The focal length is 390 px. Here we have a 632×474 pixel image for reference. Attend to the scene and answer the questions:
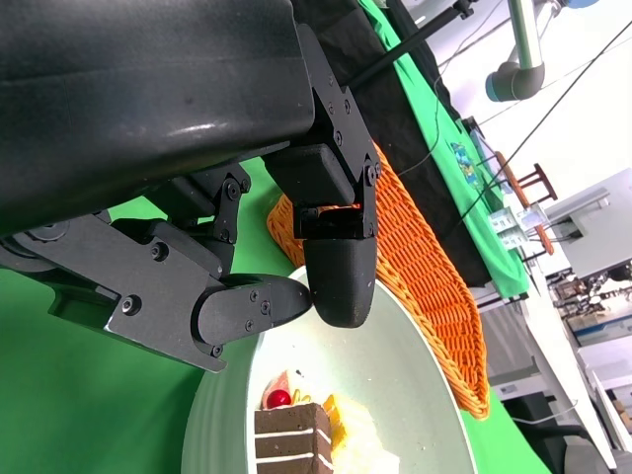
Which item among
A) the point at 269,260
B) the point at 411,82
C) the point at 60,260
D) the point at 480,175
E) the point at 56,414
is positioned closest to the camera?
the point at 60,260

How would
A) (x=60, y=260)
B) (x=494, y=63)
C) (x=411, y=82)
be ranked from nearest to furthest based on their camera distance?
(x=60, y=260) → (x=411, y=82) → (x=494, y=63)

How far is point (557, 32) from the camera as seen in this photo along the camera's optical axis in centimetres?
154.2

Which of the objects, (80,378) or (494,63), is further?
(494,63)

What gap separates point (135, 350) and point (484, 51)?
1809 millimetres

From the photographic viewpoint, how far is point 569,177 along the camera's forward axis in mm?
1910

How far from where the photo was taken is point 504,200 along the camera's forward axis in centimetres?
115.9

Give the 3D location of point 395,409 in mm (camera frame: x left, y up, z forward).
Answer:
(-53, -126, 283)

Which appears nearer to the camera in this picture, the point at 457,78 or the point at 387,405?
the point at 387,405

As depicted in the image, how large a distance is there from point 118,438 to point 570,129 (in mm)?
2133

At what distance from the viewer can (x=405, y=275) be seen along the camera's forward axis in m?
0.49

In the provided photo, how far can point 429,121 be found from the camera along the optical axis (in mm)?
909

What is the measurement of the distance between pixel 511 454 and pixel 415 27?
1.12 metres

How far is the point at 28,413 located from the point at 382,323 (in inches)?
8.28

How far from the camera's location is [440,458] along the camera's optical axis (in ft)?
0.87

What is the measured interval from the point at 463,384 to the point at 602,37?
184.4 cm

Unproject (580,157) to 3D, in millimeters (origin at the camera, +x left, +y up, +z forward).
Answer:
(-1243, 387, 1855)

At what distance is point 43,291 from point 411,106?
2.748ft

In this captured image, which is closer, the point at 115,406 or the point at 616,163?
the point at 115,406

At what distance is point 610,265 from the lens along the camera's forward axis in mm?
1153

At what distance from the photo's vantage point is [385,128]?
924 mm

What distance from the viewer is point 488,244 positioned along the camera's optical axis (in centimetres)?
95.7

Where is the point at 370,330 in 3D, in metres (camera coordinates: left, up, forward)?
(-0.035, -0.068, 0.286)
